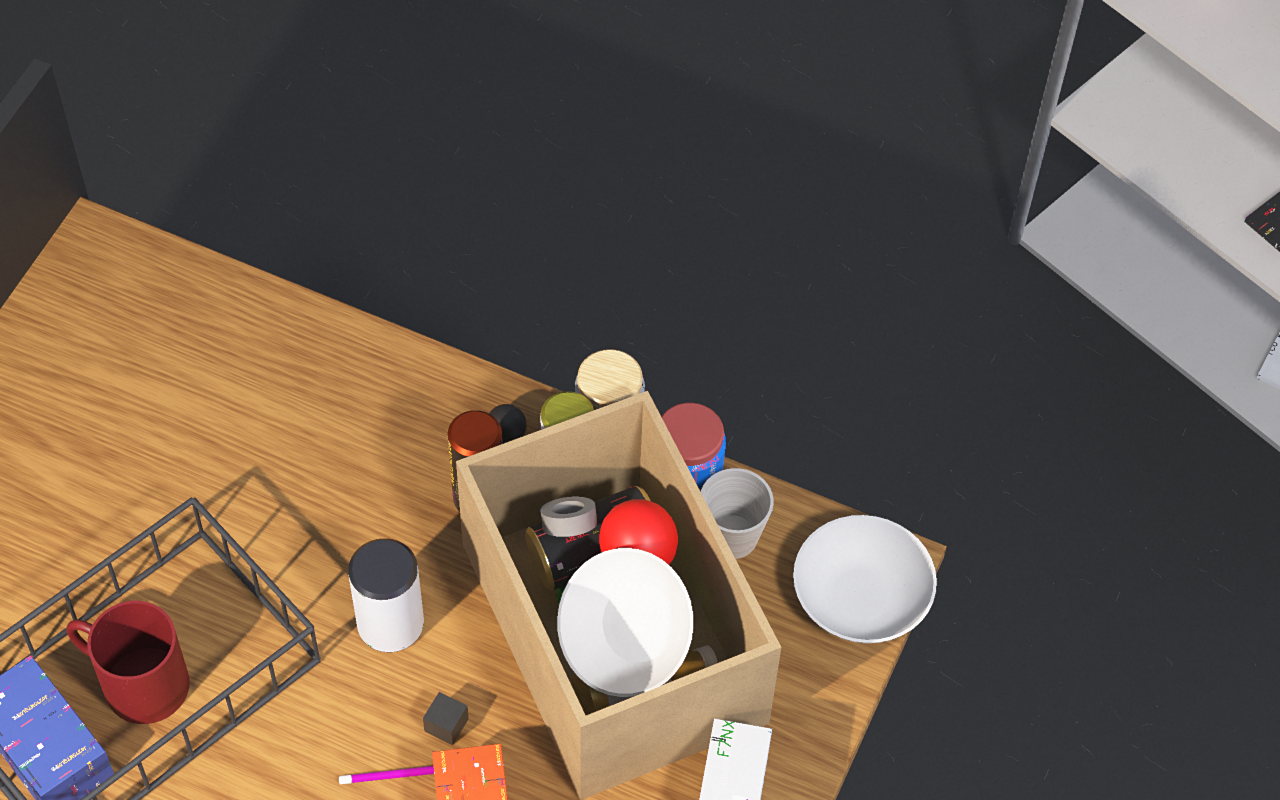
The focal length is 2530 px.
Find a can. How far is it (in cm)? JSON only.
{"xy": [386, 594], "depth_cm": 239.0}
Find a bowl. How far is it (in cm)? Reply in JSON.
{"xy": [864, 579], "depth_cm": 254.1}
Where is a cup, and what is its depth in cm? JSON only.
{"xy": [739, 507], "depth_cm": 256.5}
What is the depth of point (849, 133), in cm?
367.7
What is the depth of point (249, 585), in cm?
251.9
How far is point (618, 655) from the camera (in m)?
2.39
